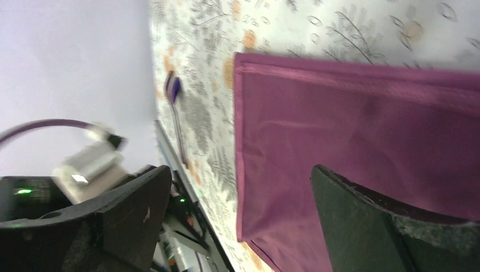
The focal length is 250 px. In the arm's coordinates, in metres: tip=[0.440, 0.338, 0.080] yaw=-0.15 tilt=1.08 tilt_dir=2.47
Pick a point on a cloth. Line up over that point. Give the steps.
Cloth: at (419, 33)
Spot straight below the gripper: (319, 143)
Offset right in the picture: about 0.047 m
Offset up in the picture: about 0.076 m
Picture right, in the arm's axes = (cos(yaw), sin(yaw)) = (cos(-0.15), sin(-0.15)) = (0.989, -0.149)
Picture up, in the arm's axes = (-sin(yaw), cos(yaw)) = (0.149, 0.989)
Move = offset right * picture right + offset up * picture up = 0.047 * (0.989, -0.149) + 0.076 * (0.149, 0.989) = (0.058, 0.068) m
New position = tip + move = (0.440, 0.338) + (0.058, 0.068) = (0.498, 0.406) m
Length of the move = sqrt(0.058^2 + 0.068^2) = 0.089 m
Lined up to begin with (within 0.02 m)? 0.089 >= 0.02, so no
